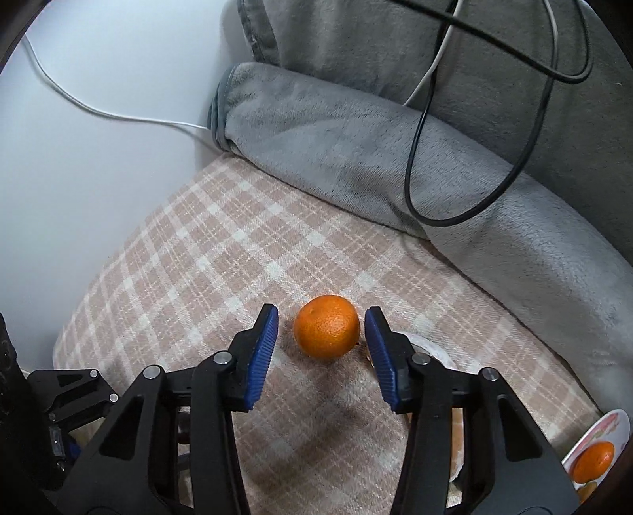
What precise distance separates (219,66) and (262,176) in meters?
0.152

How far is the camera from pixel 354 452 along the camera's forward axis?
0.344 feet

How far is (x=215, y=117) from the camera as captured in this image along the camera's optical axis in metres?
0.212

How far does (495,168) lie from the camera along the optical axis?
10.7cm

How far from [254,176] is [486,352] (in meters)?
0.249

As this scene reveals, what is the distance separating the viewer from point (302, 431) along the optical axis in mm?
116

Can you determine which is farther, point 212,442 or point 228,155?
point 228,155

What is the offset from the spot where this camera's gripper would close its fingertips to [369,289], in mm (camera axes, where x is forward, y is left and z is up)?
(27, -33, 11)

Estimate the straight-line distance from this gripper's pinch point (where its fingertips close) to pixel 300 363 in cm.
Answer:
3.6

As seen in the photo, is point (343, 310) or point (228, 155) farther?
point (228, 155)

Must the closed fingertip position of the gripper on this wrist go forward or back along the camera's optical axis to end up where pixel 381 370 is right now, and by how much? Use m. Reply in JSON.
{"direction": "back", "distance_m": 0.045}

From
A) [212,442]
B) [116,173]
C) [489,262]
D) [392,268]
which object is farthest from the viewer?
[116,173]

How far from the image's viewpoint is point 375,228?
0.179 m

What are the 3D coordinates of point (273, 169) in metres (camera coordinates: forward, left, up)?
(0.214, 0.040, 0.075)

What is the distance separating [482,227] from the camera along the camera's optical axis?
115 mm

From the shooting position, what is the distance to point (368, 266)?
0.165 metres

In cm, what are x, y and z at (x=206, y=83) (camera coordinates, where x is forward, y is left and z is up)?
(21.0, 12.7, 19.1)

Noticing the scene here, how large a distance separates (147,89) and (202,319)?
0.236 metres

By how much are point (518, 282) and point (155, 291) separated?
0.274 meters

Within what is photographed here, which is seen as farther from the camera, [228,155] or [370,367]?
[228,155]

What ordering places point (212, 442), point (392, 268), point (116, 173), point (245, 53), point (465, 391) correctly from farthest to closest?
point (245, 53) → point (116, 173) → point (392, 268) → point (465, 391) → point (212, 442)

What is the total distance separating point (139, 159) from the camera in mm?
207

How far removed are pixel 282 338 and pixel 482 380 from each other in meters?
0.118

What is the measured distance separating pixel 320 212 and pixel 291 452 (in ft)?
0.573

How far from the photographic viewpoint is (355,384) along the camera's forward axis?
12.7 cm

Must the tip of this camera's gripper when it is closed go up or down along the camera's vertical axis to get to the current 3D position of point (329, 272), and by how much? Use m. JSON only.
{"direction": "up", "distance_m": 0.021}

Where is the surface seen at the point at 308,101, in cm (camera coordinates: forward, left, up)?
(18.2, 0.8, 12.8)
